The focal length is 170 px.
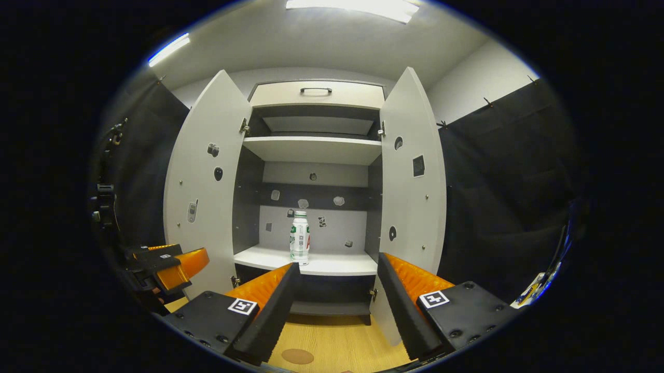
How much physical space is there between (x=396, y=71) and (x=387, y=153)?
1838 mm

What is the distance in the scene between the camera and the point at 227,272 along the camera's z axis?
0.376 meters

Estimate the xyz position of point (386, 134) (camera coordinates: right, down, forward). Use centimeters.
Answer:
(16.0, -19.0, 45.7)

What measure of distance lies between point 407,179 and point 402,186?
0.029 meters

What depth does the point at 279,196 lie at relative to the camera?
73.7 cm

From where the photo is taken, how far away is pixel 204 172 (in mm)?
295

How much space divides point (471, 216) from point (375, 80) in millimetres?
1852

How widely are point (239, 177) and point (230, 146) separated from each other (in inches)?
5.41

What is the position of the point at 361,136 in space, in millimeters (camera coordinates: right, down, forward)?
(135, -294, 748)

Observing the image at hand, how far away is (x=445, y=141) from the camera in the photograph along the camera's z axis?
96.5 cm

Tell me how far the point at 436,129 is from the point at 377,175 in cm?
37.2

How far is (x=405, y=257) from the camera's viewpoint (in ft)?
0.968

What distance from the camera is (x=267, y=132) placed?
2.195ft

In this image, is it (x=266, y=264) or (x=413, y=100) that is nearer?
(x=413, y=100)

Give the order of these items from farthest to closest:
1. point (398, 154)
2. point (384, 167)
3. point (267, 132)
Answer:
1. point (267, 132)
2. point (384, 167)
3. point (398, 154)

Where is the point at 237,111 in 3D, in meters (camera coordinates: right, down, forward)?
(-0.284, -0.268, 0.379)

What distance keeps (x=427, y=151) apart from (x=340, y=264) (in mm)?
499

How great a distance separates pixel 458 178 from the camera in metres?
0.869

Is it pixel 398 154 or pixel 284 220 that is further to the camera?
pixel 284 220

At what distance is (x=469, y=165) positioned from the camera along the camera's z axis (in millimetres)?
780

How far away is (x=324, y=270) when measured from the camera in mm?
480

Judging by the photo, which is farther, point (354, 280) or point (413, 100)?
point (354, 280)

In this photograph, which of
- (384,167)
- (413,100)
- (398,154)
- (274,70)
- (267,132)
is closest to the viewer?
(413,100)
